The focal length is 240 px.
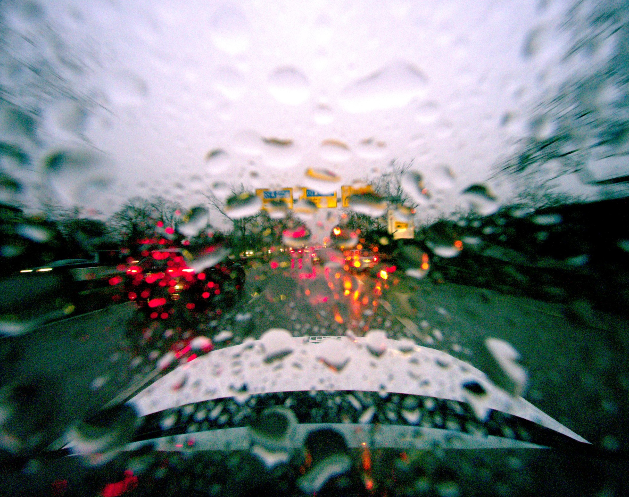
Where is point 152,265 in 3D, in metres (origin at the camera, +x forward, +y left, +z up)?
(5.19, 3.67, -0.40)

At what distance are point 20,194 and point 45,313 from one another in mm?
5595

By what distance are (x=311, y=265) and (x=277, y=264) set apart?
3212 mm

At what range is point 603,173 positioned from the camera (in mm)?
10901

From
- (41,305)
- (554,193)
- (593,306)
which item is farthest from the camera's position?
(554,193)

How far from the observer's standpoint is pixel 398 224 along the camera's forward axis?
21.6 metres

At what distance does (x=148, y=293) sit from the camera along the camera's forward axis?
503cm

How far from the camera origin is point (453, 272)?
11.4m

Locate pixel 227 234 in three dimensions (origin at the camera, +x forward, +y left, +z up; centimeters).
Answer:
(2101, 811, 112)

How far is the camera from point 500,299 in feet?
22.3

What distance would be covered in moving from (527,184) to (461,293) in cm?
970

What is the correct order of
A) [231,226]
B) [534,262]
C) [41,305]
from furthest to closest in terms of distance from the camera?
[231,226] > [534,262] > [41,305]

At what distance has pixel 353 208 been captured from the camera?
849 inches

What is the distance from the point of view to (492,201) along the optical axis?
29290 millimetres

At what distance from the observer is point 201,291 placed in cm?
631

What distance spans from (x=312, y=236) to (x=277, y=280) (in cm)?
509

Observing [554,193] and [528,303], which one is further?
[554,193]

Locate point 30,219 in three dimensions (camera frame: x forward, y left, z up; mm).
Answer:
(30153, 36987, 3528)

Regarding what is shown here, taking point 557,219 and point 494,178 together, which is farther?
point 557,219

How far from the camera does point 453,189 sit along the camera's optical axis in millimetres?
19730

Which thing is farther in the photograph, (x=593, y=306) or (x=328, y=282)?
(x=328, y=282)

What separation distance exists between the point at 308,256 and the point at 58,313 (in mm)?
17038

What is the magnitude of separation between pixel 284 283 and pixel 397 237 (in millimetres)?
11105
